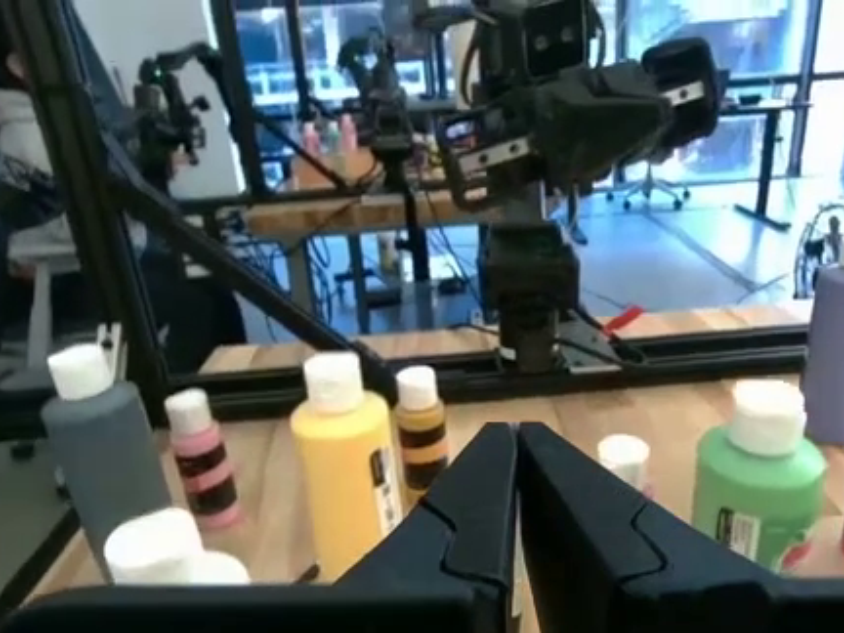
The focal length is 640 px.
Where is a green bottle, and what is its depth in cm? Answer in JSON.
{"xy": [759, 462], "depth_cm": 25.5}
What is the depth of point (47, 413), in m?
0.339
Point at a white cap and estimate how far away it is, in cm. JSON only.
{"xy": [768, 419], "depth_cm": 25.0}
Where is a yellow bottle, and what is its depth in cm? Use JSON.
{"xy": [342, 430], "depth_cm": 30.6}
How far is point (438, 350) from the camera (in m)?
0.708
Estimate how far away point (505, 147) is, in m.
0.373
